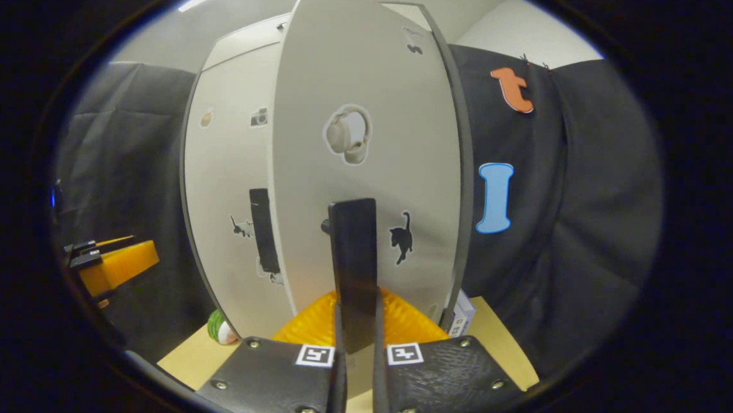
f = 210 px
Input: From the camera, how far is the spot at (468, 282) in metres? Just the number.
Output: 0.688
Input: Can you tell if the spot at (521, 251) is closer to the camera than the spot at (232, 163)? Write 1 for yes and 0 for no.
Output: 0
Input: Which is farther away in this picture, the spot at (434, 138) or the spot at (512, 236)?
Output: spot at (512, 236)
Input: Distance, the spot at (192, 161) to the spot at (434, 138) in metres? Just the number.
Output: 0.256
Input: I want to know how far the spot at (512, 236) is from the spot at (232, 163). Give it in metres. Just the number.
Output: 0.838
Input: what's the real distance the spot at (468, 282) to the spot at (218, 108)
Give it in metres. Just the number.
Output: 0.906
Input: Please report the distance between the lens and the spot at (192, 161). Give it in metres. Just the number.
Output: 0.159
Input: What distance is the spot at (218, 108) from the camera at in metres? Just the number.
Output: 0.151
